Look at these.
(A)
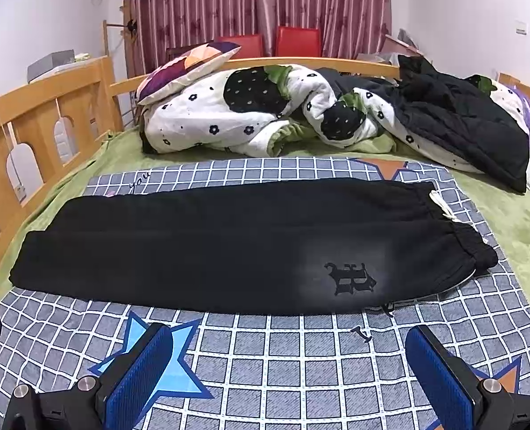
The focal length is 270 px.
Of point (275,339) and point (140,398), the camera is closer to point (140,398).
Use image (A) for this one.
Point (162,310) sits 0.35 metres from the camera.
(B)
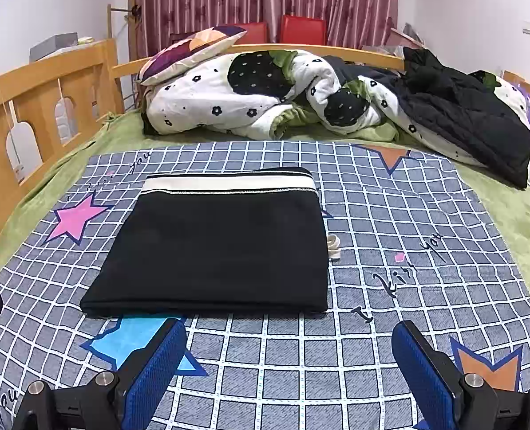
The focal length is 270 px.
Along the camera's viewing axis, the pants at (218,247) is 0.36 metres out.
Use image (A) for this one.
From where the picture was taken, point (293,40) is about 1.89 metres away.
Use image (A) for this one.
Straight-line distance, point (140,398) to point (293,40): 2.37 metres.
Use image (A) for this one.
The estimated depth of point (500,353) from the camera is 0.23 metres.
